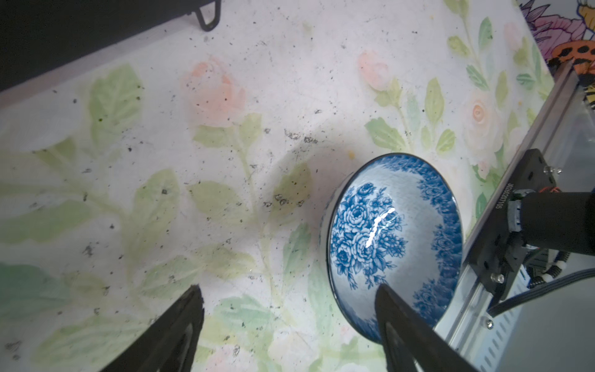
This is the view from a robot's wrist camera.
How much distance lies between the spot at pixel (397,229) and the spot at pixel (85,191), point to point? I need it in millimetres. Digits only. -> 233
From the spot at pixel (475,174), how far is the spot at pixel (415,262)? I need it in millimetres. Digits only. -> 167
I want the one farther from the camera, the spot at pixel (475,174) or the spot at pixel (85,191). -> spot at pixel (475,174)
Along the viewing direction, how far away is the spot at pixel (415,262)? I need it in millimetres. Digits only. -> 175
